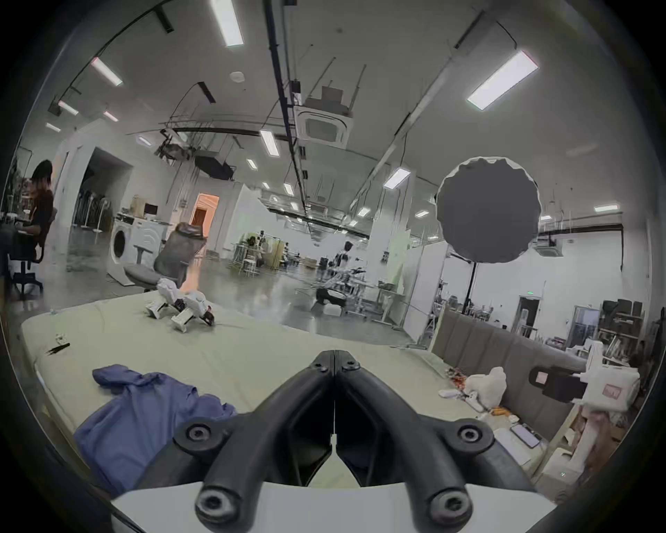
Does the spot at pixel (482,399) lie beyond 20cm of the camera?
yes
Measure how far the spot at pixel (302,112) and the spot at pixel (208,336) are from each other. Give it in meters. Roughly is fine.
3.53m
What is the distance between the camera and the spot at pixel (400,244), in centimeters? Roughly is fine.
455cm
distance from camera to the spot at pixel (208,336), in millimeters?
729mm
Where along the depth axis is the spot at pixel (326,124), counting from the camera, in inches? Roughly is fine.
114in
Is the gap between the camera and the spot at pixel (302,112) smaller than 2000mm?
no
